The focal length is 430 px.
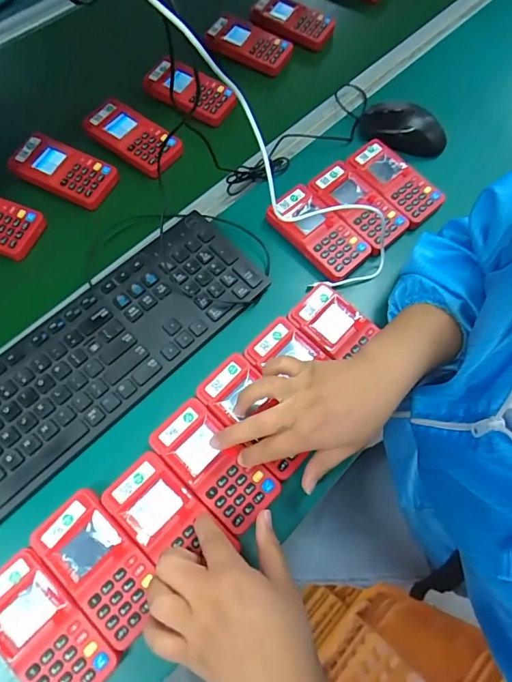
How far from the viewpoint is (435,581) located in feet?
1.72

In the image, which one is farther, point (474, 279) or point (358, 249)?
point (358, 249)

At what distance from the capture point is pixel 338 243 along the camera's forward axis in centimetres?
48.4

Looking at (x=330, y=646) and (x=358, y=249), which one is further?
(x=330, y=646)

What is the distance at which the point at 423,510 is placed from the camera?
0.50 meters

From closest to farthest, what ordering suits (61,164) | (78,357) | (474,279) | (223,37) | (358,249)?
1. (474,279)
2. (78,357)
3. (358,249)
4. (61,164)
5. (223,37)

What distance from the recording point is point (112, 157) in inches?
21.76

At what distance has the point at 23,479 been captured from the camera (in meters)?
0.39

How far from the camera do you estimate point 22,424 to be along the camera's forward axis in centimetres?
40.4

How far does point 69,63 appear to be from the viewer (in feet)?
2.08

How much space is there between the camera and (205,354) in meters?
0.48

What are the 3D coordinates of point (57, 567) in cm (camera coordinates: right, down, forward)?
(-16.4, 18.8, 36.0)

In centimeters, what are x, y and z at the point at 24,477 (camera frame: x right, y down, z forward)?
(-20.9, 12.4, 39.2)

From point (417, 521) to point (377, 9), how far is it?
0.70m

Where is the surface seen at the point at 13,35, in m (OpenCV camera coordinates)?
(-0.349, -0.439, 0.625)

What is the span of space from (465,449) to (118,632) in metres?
0.32

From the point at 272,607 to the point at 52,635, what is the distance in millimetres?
187

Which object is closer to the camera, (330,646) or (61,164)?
(61,164)

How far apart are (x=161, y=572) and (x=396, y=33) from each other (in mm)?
708

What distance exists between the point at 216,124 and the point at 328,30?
189 mm

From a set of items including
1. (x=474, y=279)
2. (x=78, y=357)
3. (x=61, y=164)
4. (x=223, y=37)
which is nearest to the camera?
(x=474, y=279)

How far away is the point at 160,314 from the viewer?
0.45 metres

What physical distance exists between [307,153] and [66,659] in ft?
1.83
